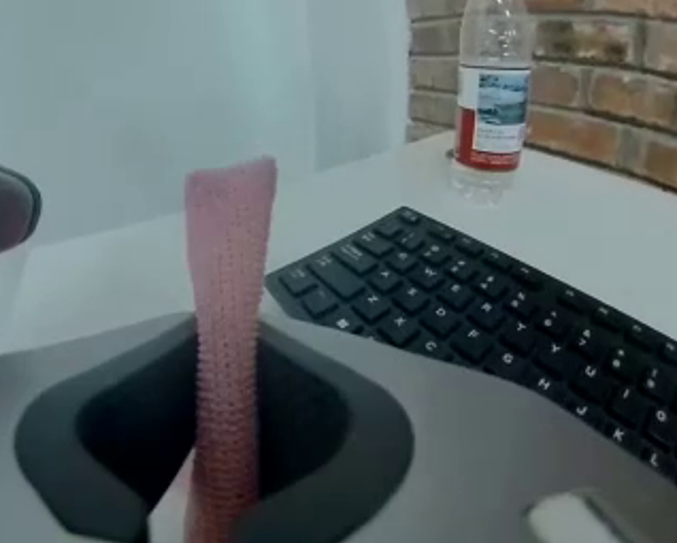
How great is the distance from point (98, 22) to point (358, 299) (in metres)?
0.503

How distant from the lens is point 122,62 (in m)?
0.325

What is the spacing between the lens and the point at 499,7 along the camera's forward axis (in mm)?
211

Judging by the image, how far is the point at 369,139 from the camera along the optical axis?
56.5 cm

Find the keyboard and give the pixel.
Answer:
(571, 348)

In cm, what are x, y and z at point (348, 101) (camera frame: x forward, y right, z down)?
(49.8, 2.9, -27.8)

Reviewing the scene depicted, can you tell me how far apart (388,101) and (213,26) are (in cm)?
33.9

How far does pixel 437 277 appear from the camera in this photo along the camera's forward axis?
0.190m

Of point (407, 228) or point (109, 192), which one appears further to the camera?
point (109, 192)

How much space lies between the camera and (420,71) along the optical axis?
0.501 metres

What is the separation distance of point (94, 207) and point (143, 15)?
1.086 feet

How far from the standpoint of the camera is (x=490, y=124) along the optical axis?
264 millimetres

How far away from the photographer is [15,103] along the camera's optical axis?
26.7 centimetres

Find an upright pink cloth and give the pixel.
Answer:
(230, 307)

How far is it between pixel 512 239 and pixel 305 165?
1.340ft

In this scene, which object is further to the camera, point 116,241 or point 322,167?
point 322,167

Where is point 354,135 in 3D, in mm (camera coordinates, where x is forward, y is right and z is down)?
(542, 37, -233)

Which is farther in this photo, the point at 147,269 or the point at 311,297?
the point at 147,269

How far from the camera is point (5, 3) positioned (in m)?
0.175
